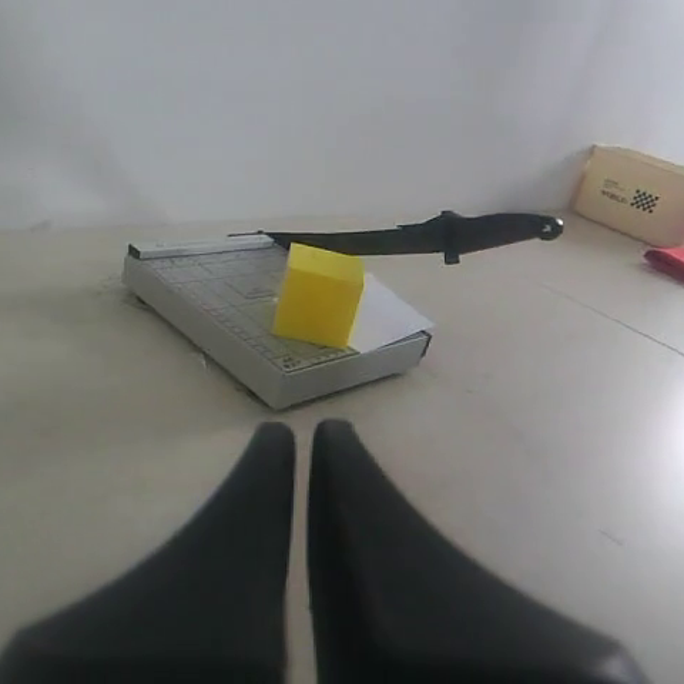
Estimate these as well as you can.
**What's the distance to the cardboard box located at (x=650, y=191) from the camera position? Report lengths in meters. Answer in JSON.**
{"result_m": 1.322}

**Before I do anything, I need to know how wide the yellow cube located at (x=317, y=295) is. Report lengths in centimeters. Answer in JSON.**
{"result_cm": 6.1}

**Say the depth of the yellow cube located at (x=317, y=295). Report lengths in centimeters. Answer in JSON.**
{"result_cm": 53.5}

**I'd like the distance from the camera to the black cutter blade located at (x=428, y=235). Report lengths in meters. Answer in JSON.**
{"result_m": 0.606}

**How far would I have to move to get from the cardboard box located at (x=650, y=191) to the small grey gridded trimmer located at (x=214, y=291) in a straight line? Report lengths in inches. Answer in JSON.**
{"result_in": 41.0}

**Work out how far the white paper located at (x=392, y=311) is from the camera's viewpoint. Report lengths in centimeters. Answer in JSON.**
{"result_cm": 63.9}

